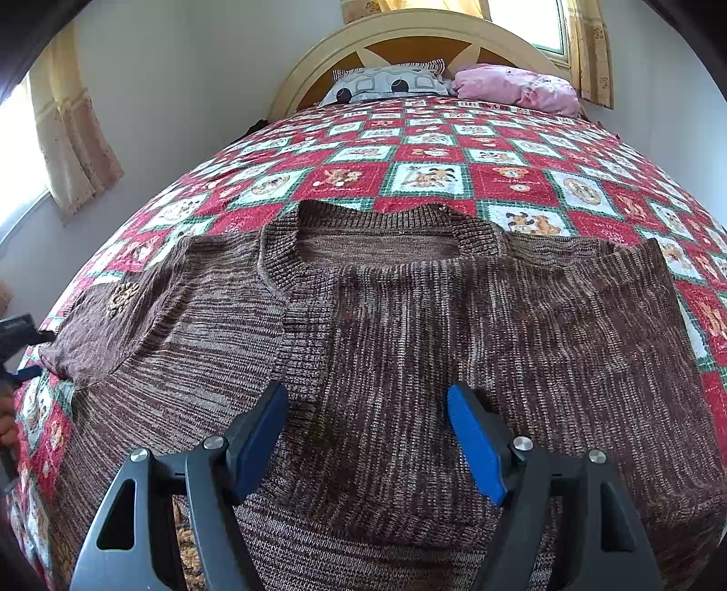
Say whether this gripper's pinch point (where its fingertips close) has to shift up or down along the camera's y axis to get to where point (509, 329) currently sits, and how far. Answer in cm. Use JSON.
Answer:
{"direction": "up", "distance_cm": 2.8}

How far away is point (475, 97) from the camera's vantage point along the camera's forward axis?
2.695 ft

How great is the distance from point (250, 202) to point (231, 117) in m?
1.835

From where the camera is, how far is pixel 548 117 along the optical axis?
62.4cm

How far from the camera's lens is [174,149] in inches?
45.84

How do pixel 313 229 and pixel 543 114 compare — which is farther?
pixel 543 114

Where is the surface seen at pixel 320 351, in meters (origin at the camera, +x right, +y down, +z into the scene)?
(-0.023, 0.020, 0.137)

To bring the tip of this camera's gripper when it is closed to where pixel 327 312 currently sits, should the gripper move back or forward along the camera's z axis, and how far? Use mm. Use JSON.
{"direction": "forward", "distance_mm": 24}

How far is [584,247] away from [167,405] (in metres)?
0.285

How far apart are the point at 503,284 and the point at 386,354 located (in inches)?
2.92

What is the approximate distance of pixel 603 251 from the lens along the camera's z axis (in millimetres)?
137

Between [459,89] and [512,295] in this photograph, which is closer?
[512,295]

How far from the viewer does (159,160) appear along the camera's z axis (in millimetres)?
1083

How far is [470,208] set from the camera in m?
0.219

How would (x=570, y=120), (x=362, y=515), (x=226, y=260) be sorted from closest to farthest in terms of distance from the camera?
1. (x=362, y=515)
2. (x=226, y=260)
3. (x=570, y=120)

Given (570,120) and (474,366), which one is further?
(570,120)

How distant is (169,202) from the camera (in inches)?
16.75

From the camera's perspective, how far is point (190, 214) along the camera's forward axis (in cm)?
33.5

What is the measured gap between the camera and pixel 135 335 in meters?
0.169

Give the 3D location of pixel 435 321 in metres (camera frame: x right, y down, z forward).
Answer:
(0.034, 0.004, 0.136)

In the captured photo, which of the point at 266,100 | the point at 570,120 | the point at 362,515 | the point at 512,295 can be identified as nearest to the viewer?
the point at 362,515

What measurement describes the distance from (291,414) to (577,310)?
15.4cm

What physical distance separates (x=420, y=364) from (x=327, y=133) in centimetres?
63.3

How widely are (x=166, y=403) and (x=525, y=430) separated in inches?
7.19

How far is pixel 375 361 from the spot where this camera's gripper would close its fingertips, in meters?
0.014

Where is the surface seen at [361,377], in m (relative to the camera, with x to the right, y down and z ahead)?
(-0.002, 0.029, 0.124)

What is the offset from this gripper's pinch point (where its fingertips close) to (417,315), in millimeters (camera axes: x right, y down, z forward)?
(25, -35, 11)
